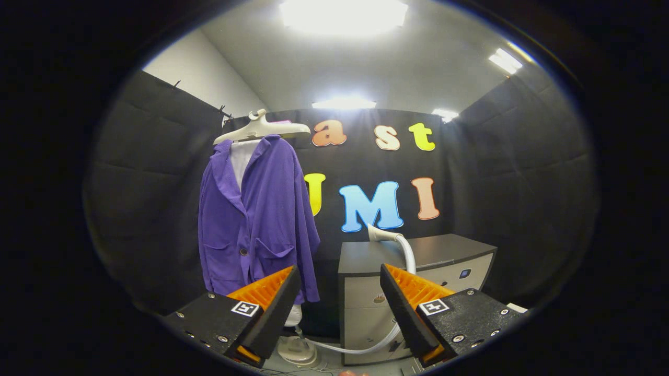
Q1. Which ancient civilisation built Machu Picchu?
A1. The Inca

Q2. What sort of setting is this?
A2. An indoor booth with black-draped walls

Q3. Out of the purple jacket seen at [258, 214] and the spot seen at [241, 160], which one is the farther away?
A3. the spot seen at [241, 160]

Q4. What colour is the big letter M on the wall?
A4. Light blue

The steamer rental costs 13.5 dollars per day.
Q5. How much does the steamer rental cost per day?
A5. 13.5 dollars

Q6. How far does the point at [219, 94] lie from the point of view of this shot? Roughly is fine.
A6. approximately 1499 mm

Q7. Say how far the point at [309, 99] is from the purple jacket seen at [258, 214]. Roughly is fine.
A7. approximately 3260 mm

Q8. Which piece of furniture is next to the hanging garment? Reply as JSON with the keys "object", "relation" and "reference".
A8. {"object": "cabinet with drawers", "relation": "next to", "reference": "hanging jacket"}

